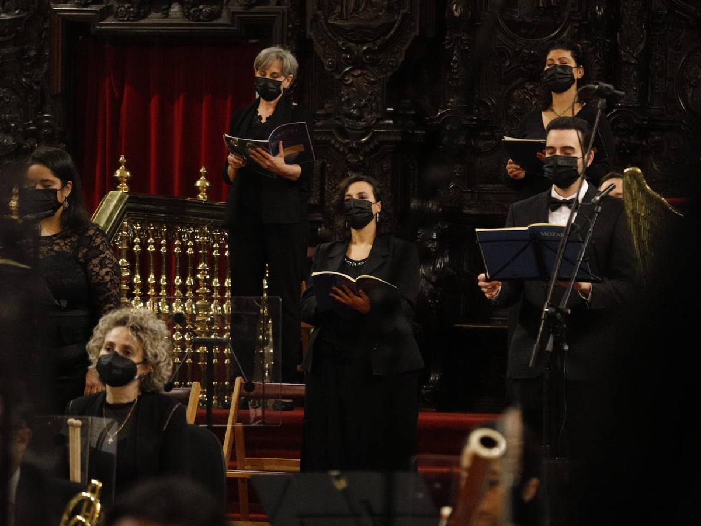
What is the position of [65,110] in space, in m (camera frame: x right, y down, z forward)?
(-2.26, -1.21, 19.39)

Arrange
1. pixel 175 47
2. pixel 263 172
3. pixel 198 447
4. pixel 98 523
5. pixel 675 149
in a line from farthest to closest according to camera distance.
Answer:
pixel 175 47 → pixel 263 172 → pixel 198 447 → pixel 98 523 → pixel 675 149

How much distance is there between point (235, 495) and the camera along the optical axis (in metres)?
12.4

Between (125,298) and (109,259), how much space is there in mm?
3367

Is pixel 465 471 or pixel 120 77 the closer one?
pixel 465 471

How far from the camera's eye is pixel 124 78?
19985 millimetres

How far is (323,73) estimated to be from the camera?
57.9ft

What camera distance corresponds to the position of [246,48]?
19234mm

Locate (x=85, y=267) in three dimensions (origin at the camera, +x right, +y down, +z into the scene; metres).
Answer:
(-1.10, 0.02, 10.13)

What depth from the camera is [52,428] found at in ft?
8.96

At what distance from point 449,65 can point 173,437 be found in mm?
9143

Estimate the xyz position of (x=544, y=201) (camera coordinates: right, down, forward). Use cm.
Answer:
(79, -25, 997)

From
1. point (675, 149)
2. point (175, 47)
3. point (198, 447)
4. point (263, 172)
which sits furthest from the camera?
point (175, 47)

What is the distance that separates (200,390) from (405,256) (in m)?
1.84

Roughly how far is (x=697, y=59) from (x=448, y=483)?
44.9 ft

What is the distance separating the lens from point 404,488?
9.72ft

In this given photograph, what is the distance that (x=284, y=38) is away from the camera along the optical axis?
59.2ft

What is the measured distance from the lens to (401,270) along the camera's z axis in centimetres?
1043

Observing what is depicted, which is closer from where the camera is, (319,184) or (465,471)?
(465,471)

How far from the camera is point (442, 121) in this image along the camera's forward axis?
16.7 meters

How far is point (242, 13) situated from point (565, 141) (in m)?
8.87

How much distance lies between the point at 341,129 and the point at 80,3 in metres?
3.05

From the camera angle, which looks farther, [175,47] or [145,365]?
[175,47]
